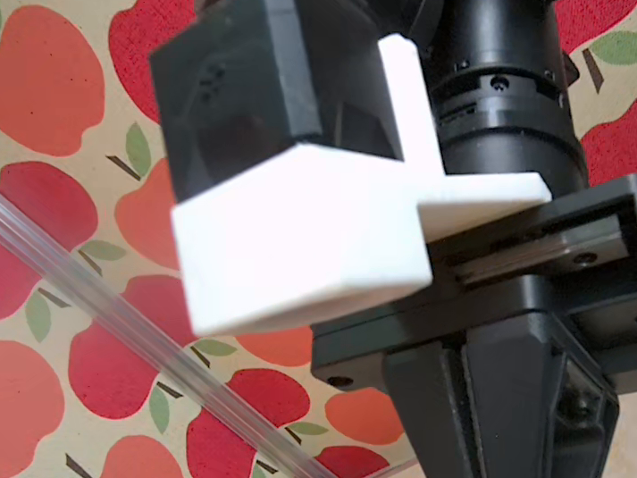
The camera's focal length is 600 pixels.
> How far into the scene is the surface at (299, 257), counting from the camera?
About 86 millimetres.
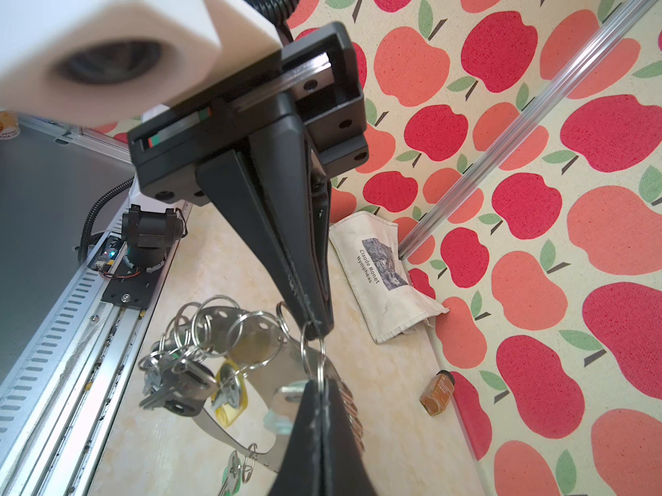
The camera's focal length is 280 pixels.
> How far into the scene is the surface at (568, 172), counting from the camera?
About 667 millimetres.
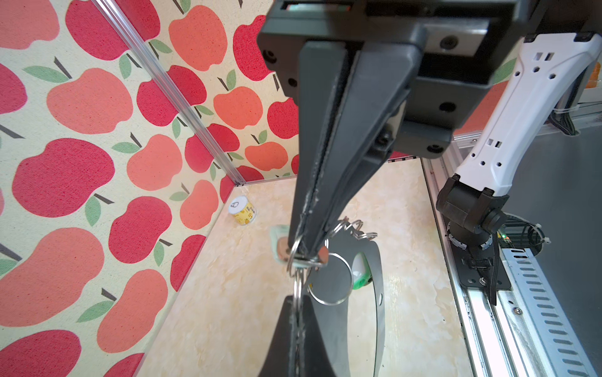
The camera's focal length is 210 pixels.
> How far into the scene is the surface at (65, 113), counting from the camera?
About 501 millimetres.
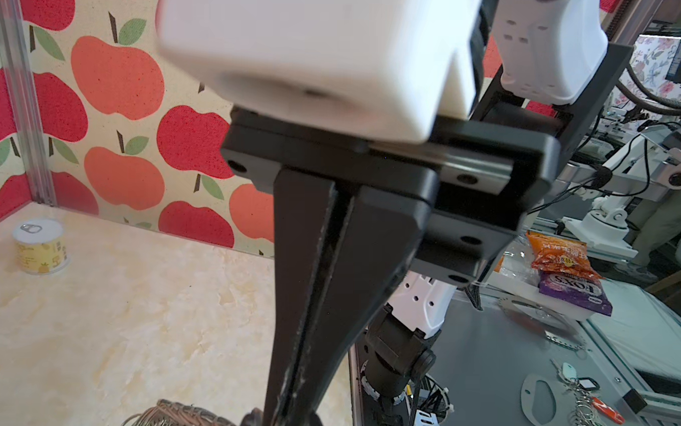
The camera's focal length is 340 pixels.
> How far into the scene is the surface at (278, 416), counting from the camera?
About 98 millimetres.
